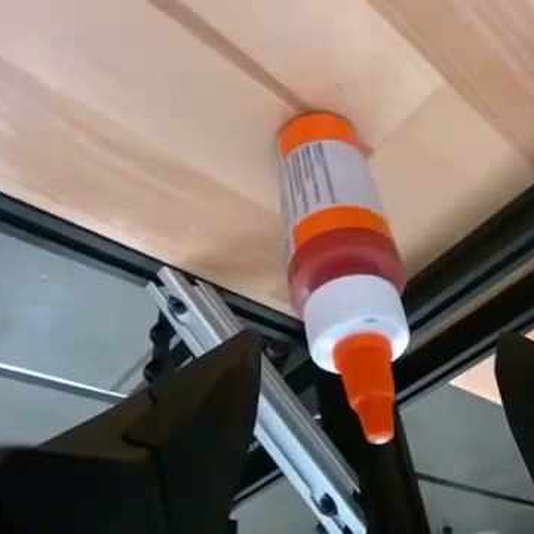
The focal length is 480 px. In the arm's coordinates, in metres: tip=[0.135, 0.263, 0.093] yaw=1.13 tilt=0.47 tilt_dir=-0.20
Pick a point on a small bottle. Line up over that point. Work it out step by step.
Small bottle: pixel (346, 273)
Spot straight below the gripper: (352, 215)
Error right in the image ~ -0.005 m
Error up in the image ~ -0.007 m
Image right, in the arm's axes = (cos(yaw), sin(yaw)) = (cos(1.13), sin(1.13)) = (0.427, 0.904)
Image up, in the arm's axes = (-sin(yaw), cos(yaw)) = (-0.904, 0.427)
Move = error right * image right + error up * image up = -0.005 * (0.427, 0.904) + (-0.007) * (-0.904, 0.427) = (0.004, -0.008) m
New position = tip + move = (0.135, 0.263) + (0.004, -0.008) = (0.139, 0.255) m
Length of the move = sqrt(0.004**2 + (-0.008)**2) = 0.009 m
Already lined up (within 0.02 m)? 0.009 < 0.02, so yes
